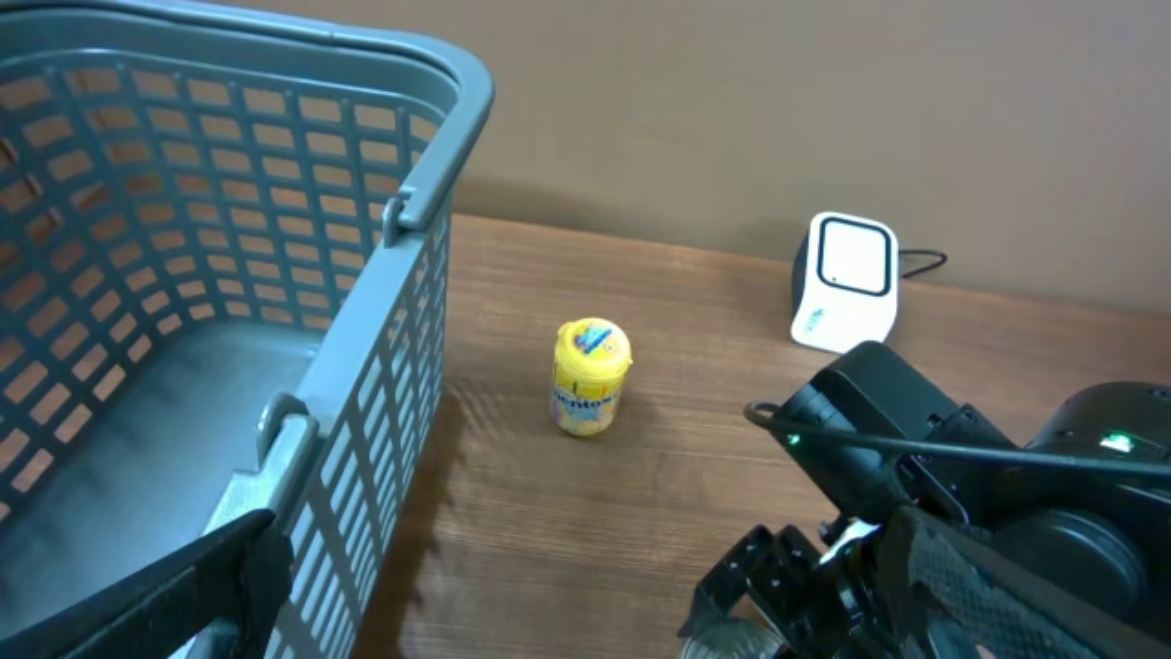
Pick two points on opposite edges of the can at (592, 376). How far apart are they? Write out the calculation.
Real size ≈ 5.3 cm
Edge pixels: (553, 373), (622, 380)
Size in pixels = √((622 - 553)² + (380 - 373)²) = 69 px
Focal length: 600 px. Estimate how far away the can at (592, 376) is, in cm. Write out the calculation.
Distance from the camera = focal length · real size / size in pixels = 600 · 5.3 / 69 = 46.1 cm
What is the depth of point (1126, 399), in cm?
21.1
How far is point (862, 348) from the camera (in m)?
0.271
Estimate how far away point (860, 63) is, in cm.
54.0
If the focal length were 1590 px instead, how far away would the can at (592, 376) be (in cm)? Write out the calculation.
Distance from the camera = focal length · real size / size in pixels = 1590 · 5.3 / 69 = 122.1 cm
